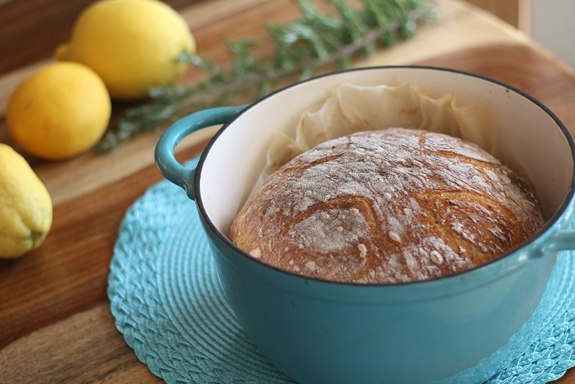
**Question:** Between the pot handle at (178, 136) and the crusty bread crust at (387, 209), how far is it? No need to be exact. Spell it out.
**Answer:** Fourteen centimetres.

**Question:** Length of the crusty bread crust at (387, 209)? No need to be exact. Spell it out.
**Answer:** Seventeen centimetres.

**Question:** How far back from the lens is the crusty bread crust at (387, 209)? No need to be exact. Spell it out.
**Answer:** Forty-six centimetres.

